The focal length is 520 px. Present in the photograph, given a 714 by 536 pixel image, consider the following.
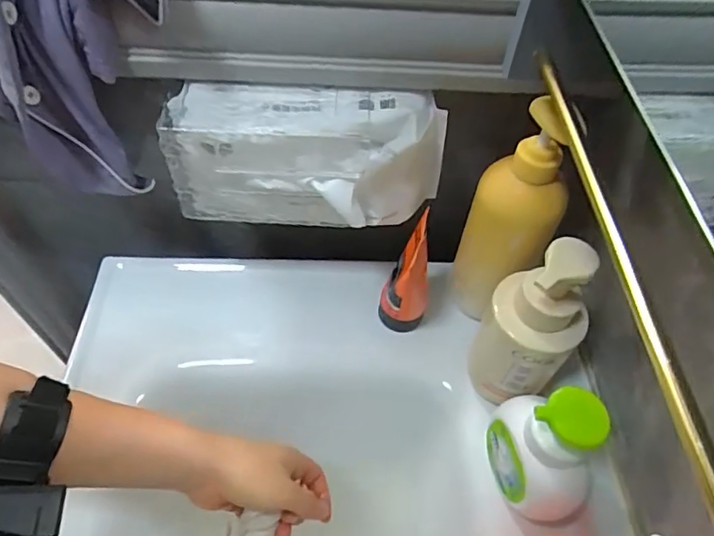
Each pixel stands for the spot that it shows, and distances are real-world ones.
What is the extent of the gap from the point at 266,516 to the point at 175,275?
0.942 ft

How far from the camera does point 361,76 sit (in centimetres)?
43.8

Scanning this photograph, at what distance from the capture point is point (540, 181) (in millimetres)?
415

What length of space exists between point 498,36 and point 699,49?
6.39 inches

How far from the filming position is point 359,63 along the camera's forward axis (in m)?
0.43

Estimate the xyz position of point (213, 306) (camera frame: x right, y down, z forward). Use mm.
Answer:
(-160, 43, 585)

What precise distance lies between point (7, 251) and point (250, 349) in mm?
331

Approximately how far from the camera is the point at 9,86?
408mm

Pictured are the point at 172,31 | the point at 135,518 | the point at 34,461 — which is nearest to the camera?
the point at 34,461

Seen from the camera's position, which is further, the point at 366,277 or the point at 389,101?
the point at 366,277

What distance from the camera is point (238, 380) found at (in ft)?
1.88

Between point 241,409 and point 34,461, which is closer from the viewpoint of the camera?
point 34,461

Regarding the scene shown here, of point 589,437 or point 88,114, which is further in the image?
point 88,114

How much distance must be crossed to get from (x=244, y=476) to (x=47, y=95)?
0.35 metres

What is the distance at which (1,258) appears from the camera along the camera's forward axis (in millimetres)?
644

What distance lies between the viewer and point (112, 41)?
40.8cm

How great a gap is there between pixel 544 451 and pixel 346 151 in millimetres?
277

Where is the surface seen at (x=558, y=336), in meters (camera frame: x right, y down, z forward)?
(0.155, 0.053, 0.402)

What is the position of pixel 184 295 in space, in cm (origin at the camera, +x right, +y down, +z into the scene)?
(-19.3, 3.1, 58.5)

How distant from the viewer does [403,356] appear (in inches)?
21.44

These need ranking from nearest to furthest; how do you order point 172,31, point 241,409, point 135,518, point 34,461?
1. point 34,461
2. point 172,31
3. point 135,518
4. point 241,409

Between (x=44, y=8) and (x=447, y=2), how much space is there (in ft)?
0.97

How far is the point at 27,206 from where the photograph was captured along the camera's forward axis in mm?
598
